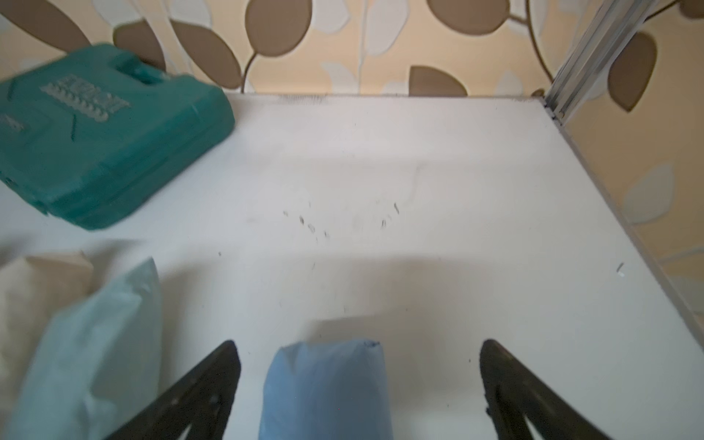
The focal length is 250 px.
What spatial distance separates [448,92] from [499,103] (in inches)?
3.41

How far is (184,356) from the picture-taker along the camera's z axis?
0.18 m

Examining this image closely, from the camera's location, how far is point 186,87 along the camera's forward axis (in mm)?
284

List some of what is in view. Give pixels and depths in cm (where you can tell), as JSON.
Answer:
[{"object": "blue sleeve", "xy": [324, 388]}, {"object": "mint sleeve", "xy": [91, 354], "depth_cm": 12.7}]

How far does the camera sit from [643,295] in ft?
0.70

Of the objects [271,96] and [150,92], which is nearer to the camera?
[150,92]

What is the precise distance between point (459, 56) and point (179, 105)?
1.289 feet

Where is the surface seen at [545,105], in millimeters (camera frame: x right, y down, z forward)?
(282, -154, 367)

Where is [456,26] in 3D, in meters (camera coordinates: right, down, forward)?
(0.145, -0.257, 0.359)

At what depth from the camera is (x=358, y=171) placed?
0.941 feet

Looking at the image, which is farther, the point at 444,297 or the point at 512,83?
the point at 512,83

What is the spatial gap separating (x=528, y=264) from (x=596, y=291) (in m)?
0.06

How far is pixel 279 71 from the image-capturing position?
15.53 inches

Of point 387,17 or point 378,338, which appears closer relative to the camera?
point 378,338

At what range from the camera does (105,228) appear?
0.24 meters

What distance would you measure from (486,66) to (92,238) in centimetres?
54.3

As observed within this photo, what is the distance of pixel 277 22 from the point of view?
0.34 m

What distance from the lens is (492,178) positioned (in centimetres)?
28.5
